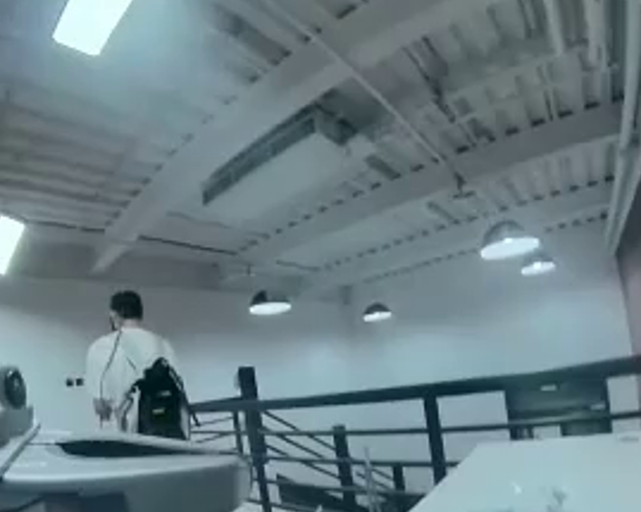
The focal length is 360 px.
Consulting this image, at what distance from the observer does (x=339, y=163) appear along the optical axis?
2.837m

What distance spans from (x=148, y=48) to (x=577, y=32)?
8.188 feet

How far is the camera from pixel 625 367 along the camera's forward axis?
1048 mm

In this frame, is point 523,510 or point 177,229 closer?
point 523,510

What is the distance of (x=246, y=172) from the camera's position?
9.592ft

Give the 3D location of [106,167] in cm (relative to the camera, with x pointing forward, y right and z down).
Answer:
(295.2, -180.7, -79.1)

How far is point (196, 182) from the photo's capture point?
2.904 metres

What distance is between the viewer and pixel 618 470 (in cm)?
57.2

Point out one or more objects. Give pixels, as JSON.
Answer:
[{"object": "pack", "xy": [537, 503]}, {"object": "person", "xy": [127, 365]}]

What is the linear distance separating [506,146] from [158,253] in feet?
14.430

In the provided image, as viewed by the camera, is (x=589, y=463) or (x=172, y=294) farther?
(x=172, y=294)

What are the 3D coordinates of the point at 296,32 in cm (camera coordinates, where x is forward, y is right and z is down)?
(204.7, -16.3, -131.2)

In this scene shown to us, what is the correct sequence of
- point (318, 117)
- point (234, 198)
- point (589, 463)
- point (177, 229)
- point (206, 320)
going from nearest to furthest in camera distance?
1. point (589, 463)
2. point (318, 117)
3. point (234, 198)
4. point (177, 229)
5. point (206, 320)

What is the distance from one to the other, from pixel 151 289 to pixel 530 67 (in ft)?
15.843

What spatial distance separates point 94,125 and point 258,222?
2.324 metres

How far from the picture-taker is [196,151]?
2743mm

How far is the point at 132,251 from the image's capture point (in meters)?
4.743

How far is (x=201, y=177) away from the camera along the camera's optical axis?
284.2 centimetres
